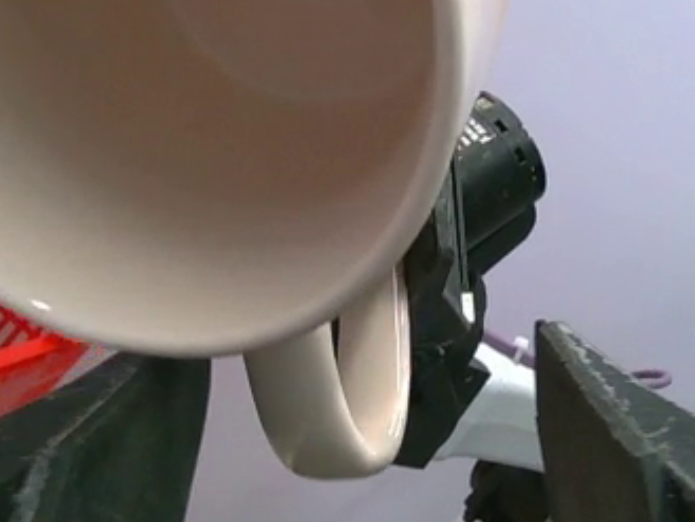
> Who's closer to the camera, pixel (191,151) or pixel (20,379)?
pixel (191,151)
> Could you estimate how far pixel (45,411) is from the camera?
0.101 meters
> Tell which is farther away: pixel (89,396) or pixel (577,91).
pixel (577,91)
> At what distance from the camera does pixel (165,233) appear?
0.129 meters
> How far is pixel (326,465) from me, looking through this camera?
0.136 meters
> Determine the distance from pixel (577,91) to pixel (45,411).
0.759 meters
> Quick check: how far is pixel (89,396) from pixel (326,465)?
0.045 meters
